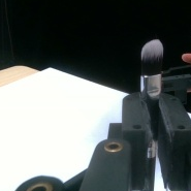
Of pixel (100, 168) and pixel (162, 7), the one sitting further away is pixel (162, 7).
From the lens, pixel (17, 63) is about 1558 mm away.
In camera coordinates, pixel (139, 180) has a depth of 79 mm.
